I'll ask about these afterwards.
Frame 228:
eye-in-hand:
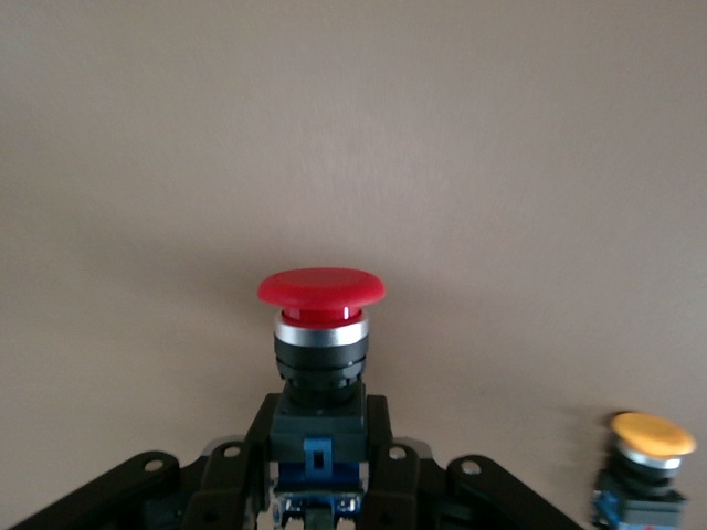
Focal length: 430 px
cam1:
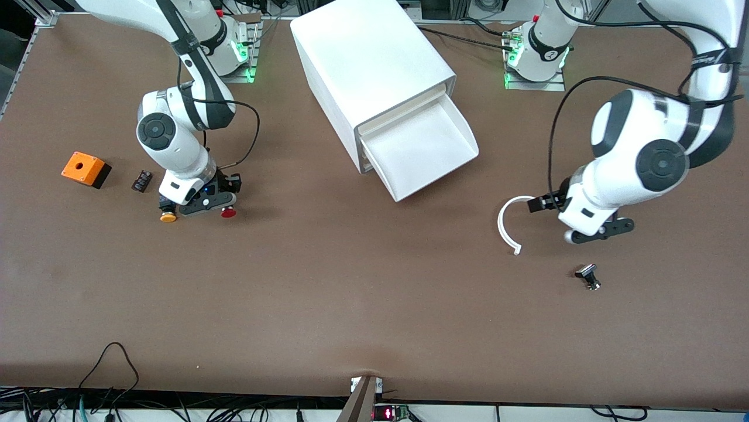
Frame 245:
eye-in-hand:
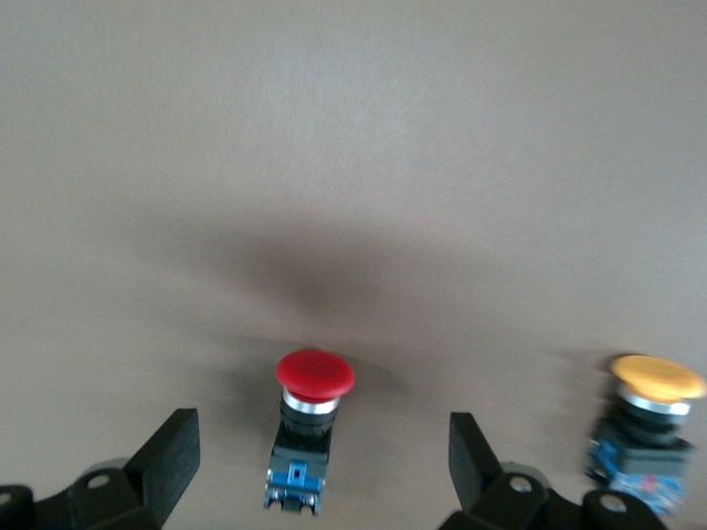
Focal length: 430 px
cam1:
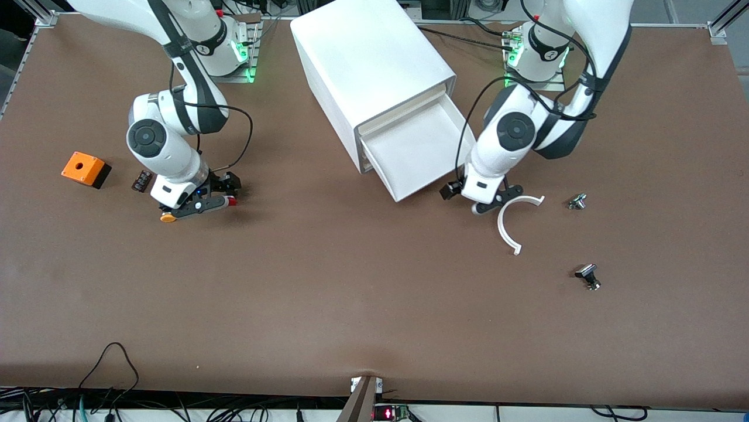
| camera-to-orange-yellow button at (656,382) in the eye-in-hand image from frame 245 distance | 21 centimetres. |
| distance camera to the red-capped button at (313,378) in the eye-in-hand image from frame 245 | 21 centimetres. |
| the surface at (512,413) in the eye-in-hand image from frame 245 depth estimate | 24 centimetres. |
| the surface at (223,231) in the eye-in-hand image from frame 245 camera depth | 22 centimetres. |
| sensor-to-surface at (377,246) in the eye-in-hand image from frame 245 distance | 22 centimetres. |
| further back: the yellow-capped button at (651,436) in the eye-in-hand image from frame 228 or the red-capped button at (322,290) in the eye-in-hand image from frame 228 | The yellow-capped button. |
